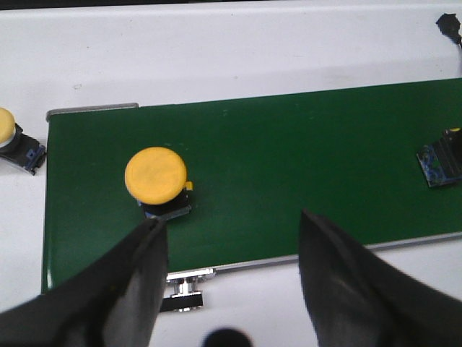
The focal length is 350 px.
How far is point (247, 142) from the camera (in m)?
0.315
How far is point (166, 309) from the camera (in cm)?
27.8
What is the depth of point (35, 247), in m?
0.335
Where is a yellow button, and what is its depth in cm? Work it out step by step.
Position in the image: (156, 170)
Opposite edges: (125, 175), (186, 175)
Span in the image = 186 - 125 = 61 px
Real span ~ 4.0 cm
Depth = focal length * real span / span in the image = 350 * 4.0 / 61 = 23.0 cm
